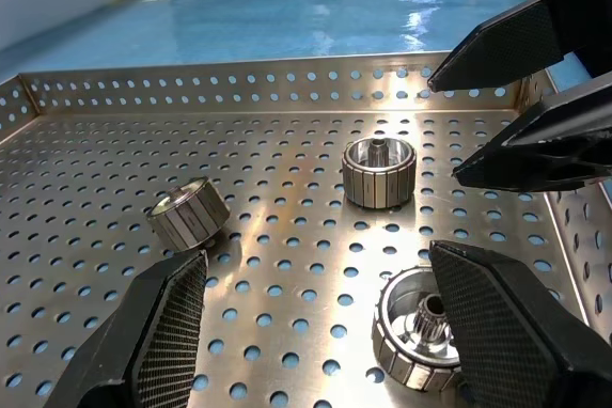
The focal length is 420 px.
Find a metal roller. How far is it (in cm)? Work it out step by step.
Pixel: (191, 212)
Opposite edges: (158, 234), (218, 194)
Span in the image = sqrt((218 - 158)^2 + (234 - 194)^2) = 72 px
True span: about 3.5 cm
Depth = focal length * true span / span in the image = 420 * 3.5 / 72 = 20.4 cm
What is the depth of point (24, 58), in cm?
55.6
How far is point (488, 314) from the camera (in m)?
0.080
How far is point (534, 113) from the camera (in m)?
0.118
